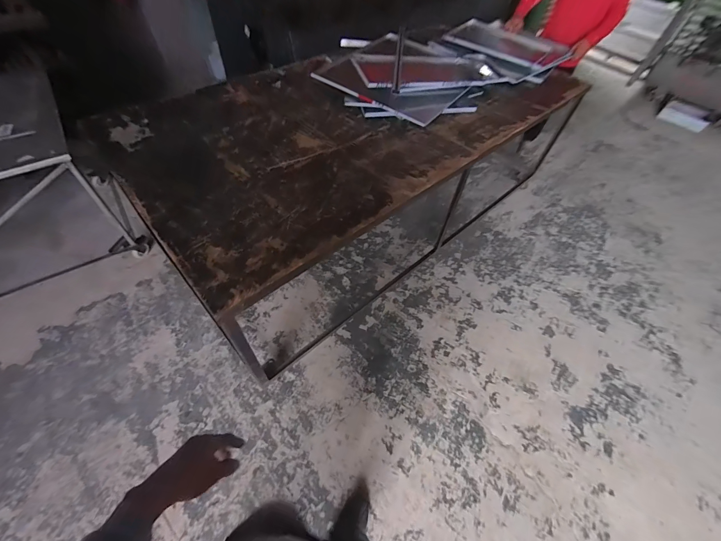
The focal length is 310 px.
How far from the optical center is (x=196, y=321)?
152.4 cm

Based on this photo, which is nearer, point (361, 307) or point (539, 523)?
point (539, 523)

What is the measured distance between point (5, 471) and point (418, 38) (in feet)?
9.156

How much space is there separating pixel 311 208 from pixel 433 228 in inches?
39.19

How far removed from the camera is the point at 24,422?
116.7cm

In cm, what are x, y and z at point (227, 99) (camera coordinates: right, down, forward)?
(-56.9, -73.3, 134.5)

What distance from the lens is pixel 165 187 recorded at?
41.42 inches

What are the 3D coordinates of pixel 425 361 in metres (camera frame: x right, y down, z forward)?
(0.310, 0.434, 1.506)

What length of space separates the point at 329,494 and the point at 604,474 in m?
1.092

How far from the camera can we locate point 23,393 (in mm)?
1222

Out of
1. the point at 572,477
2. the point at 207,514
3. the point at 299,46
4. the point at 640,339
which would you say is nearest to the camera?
the point at 207,514

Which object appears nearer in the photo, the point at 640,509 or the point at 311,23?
the point at 640,509

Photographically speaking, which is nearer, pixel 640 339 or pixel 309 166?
pixel 309 166

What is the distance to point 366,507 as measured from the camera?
3.836ft

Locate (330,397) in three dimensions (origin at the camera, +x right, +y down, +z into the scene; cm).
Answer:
(-13.3, 55.8, 137.8)

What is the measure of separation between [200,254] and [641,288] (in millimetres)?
2276

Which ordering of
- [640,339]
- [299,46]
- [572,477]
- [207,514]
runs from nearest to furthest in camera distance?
1. [207,514]
2. [572,477]
3. [640,339]
4. [299,46]

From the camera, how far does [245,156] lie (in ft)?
3.863

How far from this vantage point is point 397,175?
4.221ft

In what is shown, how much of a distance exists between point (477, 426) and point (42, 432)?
169.4cm

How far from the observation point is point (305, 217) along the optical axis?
3.418ft

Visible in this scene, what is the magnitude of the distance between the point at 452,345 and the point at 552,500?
0.685 metres

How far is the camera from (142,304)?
1522 mm
